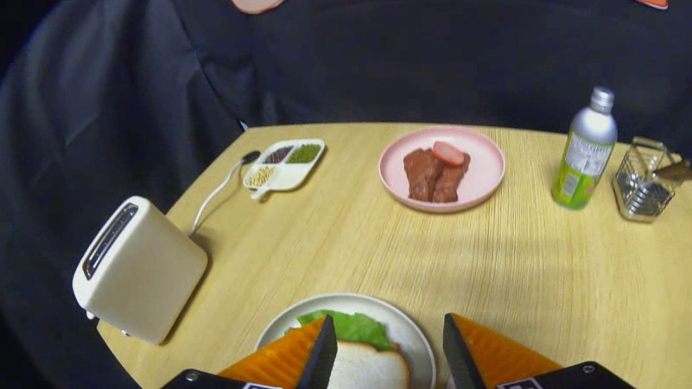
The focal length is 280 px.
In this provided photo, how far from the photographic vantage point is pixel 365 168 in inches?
19.68

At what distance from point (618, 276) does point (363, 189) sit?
0.402m

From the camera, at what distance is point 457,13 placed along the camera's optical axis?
0.391 meters

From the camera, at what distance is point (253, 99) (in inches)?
39.46

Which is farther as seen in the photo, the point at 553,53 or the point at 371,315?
the point at 553,53

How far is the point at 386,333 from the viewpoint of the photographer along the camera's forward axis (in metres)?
0.261

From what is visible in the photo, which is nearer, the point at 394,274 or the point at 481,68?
the point at 394,274

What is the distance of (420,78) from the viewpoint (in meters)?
0.569

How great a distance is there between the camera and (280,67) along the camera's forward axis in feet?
2.660

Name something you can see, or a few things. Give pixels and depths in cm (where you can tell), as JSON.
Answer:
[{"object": "cream toaster", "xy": [136, 270]}, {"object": "green-labelled bottle", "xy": [587, 149], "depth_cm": 22.4}, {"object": "pink plate", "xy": [484, 174], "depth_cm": 39.2}, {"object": "white plate", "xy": [415, 353], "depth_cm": 23.1}, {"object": "wire basket", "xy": [642, 181]}]

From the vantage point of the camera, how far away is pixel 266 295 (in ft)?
1.156

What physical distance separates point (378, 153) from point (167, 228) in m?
0.393

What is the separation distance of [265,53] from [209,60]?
0.272 meters

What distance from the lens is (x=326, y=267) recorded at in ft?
1.184

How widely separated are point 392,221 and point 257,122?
88.2cm

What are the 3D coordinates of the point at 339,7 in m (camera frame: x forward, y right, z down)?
(0.502, -0.036, -0.479)

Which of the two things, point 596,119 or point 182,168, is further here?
point 182,168

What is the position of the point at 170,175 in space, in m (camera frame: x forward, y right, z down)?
(0.952, -0.688, -0.089)
